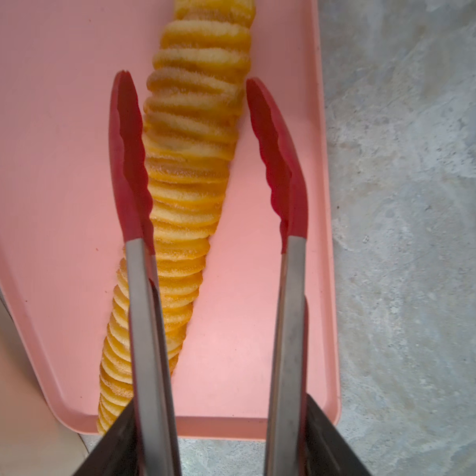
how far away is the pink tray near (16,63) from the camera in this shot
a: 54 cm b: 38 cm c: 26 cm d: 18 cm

d

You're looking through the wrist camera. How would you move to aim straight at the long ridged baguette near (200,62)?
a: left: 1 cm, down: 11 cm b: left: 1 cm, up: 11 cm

b

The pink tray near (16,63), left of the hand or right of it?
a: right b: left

b

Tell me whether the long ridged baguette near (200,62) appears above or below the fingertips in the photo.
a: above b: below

a

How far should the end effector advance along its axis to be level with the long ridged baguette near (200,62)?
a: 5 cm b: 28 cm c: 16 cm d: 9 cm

d

